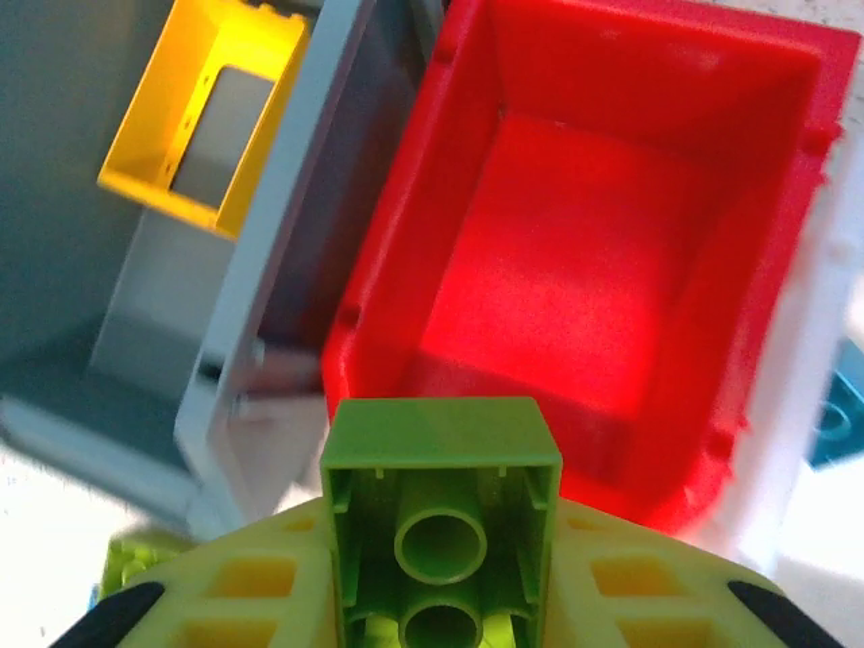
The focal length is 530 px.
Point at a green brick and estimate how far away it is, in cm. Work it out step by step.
Location: (442, 485)
Edges: (331, 523), (551, 523)
Size in the image = 551 - 331 = 220 px
Physical size ≈ 2.9 cm
Distance from the camera = focal length · physical size / size in the image = 530 · 2.9 / 220 = 7.0 cm
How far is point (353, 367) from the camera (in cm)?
16.8
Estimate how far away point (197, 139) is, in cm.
26.4
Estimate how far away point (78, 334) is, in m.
0.253
